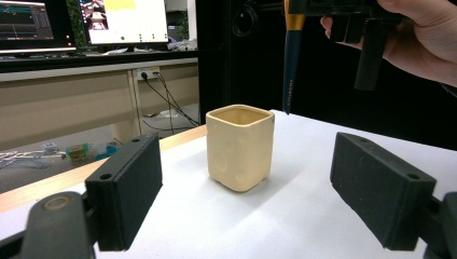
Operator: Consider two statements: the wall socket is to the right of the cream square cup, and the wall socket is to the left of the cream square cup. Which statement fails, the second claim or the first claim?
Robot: the first claim
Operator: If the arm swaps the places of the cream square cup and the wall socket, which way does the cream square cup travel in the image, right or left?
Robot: left
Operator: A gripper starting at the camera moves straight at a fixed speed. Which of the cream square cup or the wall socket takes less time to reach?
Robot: the cream square cup
